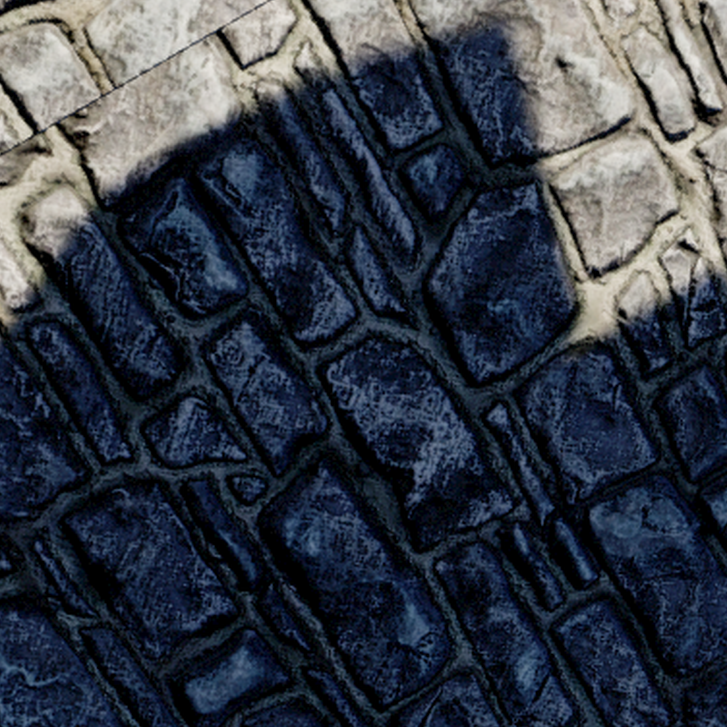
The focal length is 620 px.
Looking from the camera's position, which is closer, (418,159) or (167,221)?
(167,221)

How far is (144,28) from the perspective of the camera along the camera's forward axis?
256 cm

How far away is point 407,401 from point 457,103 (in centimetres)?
146

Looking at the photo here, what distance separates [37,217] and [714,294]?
11.1 ft

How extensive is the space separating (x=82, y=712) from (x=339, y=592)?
144 cm

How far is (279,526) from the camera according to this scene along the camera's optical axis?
315 centimetres

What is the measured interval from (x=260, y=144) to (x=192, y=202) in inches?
16.3

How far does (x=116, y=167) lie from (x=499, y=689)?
3371 millimetres

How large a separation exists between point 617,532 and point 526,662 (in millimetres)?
865

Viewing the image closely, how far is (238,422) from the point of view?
3.01 metres

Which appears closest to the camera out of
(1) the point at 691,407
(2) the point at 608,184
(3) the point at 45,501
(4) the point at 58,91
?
(4) the point at 58,91

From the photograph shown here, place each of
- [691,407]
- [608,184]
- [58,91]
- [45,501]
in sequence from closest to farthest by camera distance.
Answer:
[58,91] < [45,501] < [608,184] < [691,407]

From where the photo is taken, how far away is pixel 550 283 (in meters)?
3.20

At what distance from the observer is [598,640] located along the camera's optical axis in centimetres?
365

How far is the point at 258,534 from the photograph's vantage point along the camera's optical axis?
3.14m

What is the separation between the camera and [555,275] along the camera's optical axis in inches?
126

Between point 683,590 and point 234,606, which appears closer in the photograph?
point 234,606

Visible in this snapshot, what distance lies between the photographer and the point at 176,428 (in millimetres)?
2950

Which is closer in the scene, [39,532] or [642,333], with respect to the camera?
[39,532]

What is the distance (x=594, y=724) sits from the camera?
375 cm

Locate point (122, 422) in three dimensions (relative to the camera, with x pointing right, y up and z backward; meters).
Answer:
(-1.17, -0.28, -2.89)

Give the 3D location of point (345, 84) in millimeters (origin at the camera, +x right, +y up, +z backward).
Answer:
(-95, 1305, -2815)

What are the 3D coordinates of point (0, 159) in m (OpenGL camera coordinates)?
(-1.62, 0.91, -2.56)
